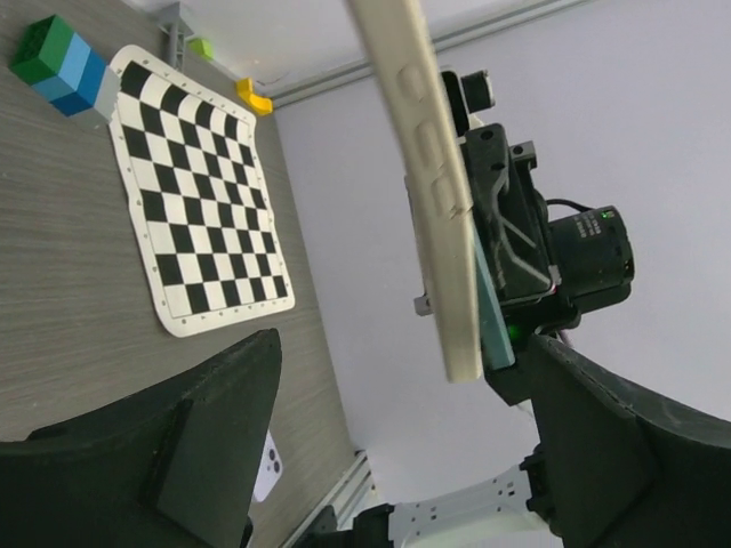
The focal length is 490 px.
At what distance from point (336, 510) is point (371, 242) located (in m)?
0.478

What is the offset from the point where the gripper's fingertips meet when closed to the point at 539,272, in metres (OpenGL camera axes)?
(0.081, 0.020, -0.102)

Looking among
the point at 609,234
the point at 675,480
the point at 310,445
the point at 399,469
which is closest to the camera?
the point at 675,480

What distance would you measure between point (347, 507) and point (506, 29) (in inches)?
35.59

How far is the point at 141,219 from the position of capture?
1.828 feet

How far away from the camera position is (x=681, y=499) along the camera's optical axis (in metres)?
0.060

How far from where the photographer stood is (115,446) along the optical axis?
6.8 centimetres

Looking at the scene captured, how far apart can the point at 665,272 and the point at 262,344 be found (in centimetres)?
88.2

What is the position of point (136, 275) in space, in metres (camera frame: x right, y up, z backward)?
(-0.235, -0.002, -0.532)

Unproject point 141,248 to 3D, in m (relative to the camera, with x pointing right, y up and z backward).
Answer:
(-0.237, 0.027, -0.546)

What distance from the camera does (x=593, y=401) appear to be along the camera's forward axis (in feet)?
0.290

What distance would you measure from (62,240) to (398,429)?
684 mm

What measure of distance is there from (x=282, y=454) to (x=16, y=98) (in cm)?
51.1

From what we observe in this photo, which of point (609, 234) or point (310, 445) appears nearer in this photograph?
point (609, 234)

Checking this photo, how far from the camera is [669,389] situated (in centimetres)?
81.8

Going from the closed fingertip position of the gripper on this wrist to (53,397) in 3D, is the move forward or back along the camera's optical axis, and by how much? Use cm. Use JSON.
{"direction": "forward", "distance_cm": 26.2}

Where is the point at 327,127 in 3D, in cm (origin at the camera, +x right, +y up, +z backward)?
(-7.3, 29.2, -99.3)

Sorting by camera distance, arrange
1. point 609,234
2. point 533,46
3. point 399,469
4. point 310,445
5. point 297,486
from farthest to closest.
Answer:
point 399,469
point 533,46
point 310,445
point 297,486
point 609,234

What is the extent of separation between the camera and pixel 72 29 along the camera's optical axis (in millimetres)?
490

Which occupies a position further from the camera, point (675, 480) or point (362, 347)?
point (362, 347)

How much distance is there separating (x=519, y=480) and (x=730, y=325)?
530mm

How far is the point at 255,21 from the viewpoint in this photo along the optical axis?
0.771m

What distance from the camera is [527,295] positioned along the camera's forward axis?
238mm

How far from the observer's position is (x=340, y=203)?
982mm

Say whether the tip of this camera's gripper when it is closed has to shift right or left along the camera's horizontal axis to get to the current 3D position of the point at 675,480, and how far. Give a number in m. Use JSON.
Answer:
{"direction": "right", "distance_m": 0.030}

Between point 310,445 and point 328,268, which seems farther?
point 328,268

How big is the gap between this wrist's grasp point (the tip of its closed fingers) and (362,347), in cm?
83.0
